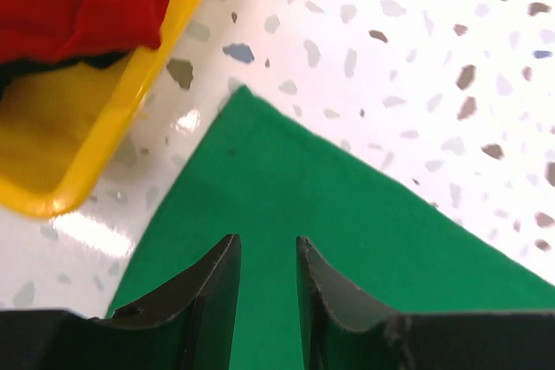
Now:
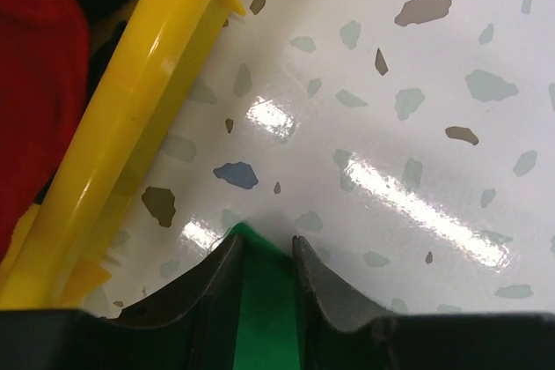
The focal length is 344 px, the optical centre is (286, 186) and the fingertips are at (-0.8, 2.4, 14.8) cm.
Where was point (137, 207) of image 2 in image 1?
[163, 73]
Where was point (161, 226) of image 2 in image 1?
[181, 88]
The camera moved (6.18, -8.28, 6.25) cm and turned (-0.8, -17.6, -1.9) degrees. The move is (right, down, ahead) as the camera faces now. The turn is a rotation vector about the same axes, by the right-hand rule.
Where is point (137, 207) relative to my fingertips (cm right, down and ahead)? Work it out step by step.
Same point in image 1: (163, 73)
Lens distortion: small
Corrected for the turn = (163, 73) rotated by (0.8, 17.6, 1.9) degrees = (277, 72)
Parallax in x = 277 - 137 = 140 px
Pixels from centre = 277 - 286 = -9 px
Depth = (focal length * move right - pixels from centre * move ahead) / parallax = (344 * 6.18 - (-9) * 6.25) / 140 = (2125.92 - (-56.25)) / 140 = 2182.17 / 140 = 15.6 cm
Right of the camera = (x - centre x) * depth / focal length = (137 - 286) * 15.6 / 344 = -6.8 cm
Down from the camera = (y - centre y) * depth / focal length = (207 - 186) * 15.6 / 344 = 1.0 cm
From the fingertips = (right, down, depth) - fingertips = (-6.8, 1.0, 15.6) - (-0.8, 2.4, 14.8) = (-6.0, -1.4, 0.8) cm
Between the fingers? no
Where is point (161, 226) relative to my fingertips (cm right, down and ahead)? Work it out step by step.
Same point in image 1: (181, 88)
Lens distortion: small
Corrected for the turn = (181, 88) rotated by (0.8, 17.6, 1.9) degrees = (293, 85)
Parallax in y = 85 - 226 = -141 px
Pixels from centre = 85 - 186 = -101 px
Depth = (focal length * move down - pixels from centre * move ahead) / parallax = (344 * (-8.28) - (-101) * 6.25) / (-141) = (-2848.32 - (-631.25)) / (-141) = -2217.07 / (-141) = 15.7 cm
Right of the camera = (x - centre x) * depth / focal length = (161 - 286) * 15.7 / 344 = -5.7 cm
Down from the camera = (y - centre y) * depth / focal length = (226 - 186) * 15.7 / 344 = 1.8 cm
From the fingertips = (right, down, depth) - fingertips = (-5.7, 1.8, 15.7) - (-0.8, 2.4, 14.8) = (-4.9, -0.6, 0.9) cm
Between the fingers? maybe
